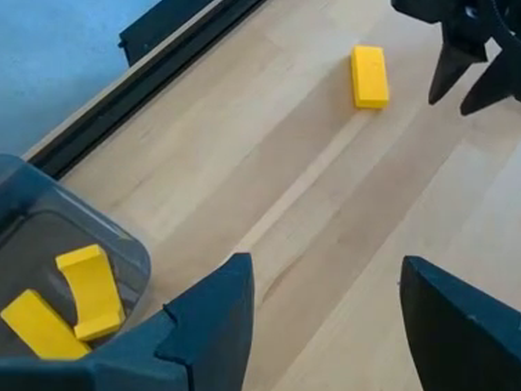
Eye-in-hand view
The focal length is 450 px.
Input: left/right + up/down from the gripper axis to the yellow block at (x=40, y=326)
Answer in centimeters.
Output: left 18.5 cm, down 13.6 cm
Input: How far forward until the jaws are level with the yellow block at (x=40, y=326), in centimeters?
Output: 16.5 cm
